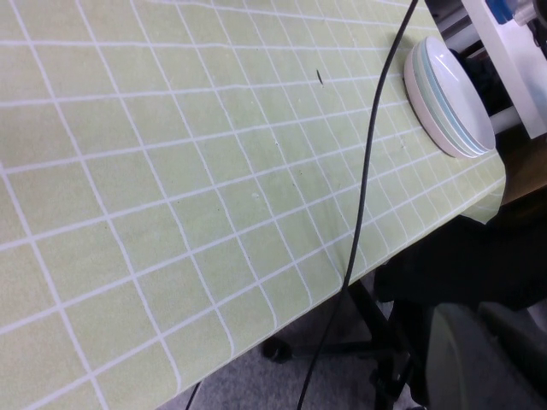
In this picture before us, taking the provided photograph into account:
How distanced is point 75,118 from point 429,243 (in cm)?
85.5

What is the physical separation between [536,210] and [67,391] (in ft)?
3.04

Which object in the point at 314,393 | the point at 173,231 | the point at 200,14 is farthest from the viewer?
the point at 314,393

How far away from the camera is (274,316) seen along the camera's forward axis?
40.0 centimetres

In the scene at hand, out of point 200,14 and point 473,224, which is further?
point 473,224

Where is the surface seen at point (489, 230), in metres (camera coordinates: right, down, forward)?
(0.413, 0.026, 0.985)

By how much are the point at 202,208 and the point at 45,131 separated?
4.72 inches

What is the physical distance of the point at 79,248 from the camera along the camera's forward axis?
307mm

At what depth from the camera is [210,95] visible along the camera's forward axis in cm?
45.2

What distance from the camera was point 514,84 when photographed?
37.79 inches

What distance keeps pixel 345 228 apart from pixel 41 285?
0.31 meters

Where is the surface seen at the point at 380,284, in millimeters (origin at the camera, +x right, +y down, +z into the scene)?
(247, 154, 1162)

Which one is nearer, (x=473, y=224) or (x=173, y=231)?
(x=173, y=231)

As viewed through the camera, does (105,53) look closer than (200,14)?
Yes

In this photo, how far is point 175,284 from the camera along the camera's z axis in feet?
1.13

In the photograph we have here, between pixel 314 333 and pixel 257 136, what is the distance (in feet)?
3.28

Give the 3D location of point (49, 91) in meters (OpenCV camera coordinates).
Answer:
(-0.141, -0.080, 0.336)

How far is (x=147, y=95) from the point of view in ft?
1.30

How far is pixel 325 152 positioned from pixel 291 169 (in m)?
0.07

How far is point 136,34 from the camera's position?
0.42 metres

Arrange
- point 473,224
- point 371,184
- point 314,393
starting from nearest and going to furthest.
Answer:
point 371,184, point 473,224, point 314,393

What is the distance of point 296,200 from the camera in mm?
477

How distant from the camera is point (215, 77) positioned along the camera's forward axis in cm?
46.8
